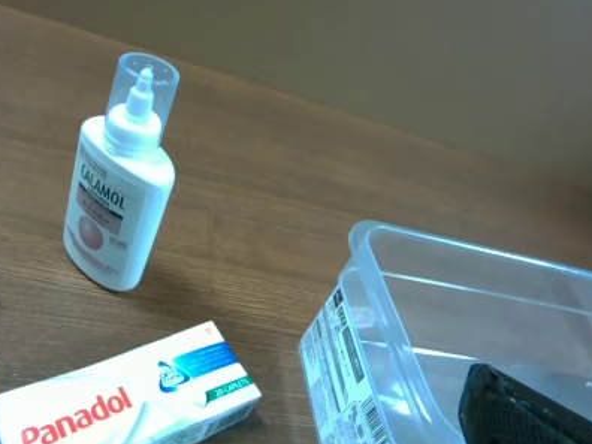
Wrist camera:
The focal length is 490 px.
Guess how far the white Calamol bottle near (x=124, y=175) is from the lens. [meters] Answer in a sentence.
The camera is separated from the white Calamol bottle near (x=124, y=175) by 0.245 m.
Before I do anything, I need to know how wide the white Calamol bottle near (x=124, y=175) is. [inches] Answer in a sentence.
The physical width of the white Calamol bottle near (x=124, y=175) comes out to 2.2 in.
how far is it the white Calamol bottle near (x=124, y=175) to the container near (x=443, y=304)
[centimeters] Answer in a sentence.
The direct distance between the white Calamol bottle near (x=124, y=175) and the container near (x=443, y=304) works out to 20.8 cm.
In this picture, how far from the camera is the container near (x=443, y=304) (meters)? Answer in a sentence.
The estimated depth of the container near (x=443, y=304) from the camera is 0.301 m.
